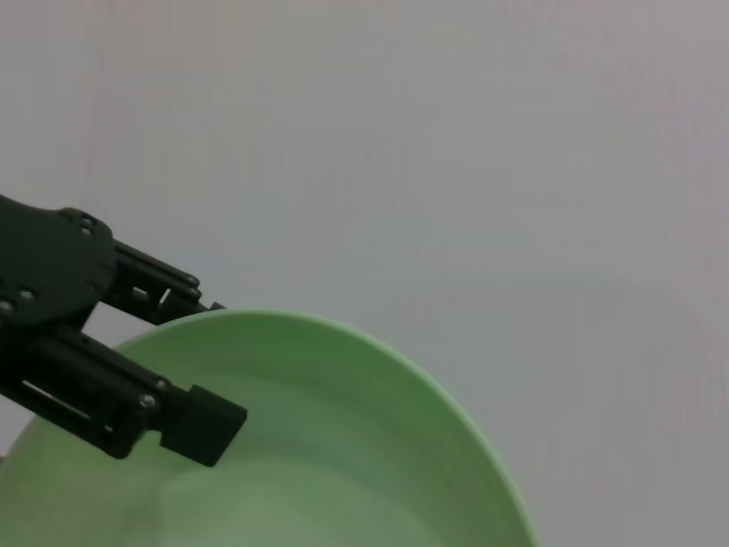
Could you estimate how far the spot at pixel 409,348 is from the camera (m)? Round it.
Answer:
Maybe 0.46m.
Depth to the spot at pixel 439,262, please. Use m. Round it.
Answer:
Somewhere near 0.47m.
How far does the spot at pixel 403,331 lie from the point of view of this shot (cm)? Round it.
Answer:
About 47cm.
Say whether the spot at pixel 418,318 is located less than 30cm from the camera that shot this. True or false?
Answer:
False.
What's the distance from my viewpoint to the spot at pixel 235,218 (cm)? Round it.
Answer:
Looks like 51cm.
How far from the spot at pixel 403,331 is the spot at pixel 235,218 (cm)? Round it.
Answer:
15cm
